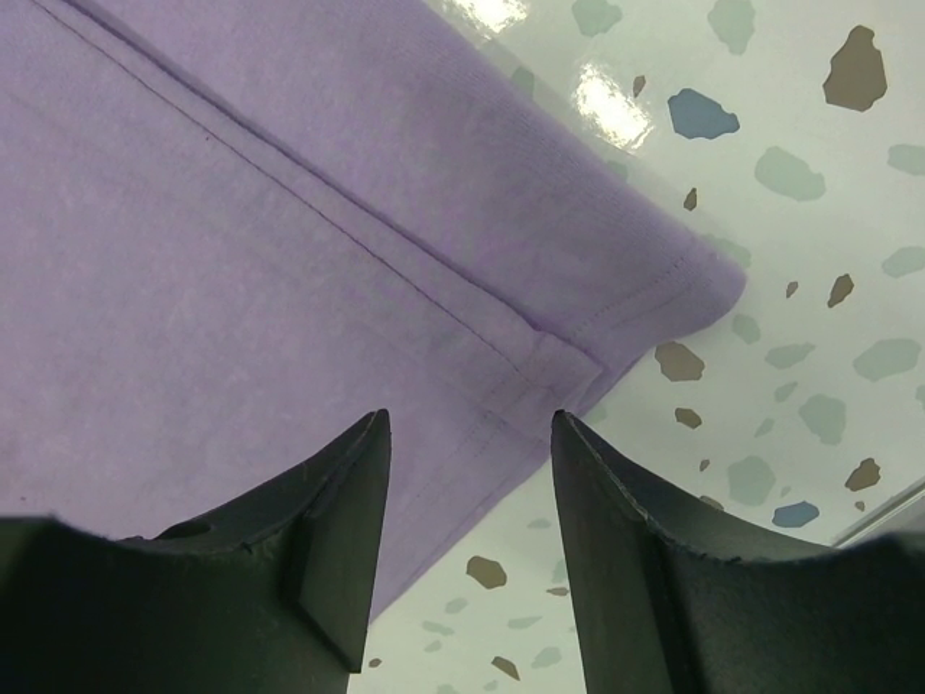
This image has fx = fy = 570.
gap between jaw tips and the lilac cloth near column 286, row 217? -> 8.3 centimeters
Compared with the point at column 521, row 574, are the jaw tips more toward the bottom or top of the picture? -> top
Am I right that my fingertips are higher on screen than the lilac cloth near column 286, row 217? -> no
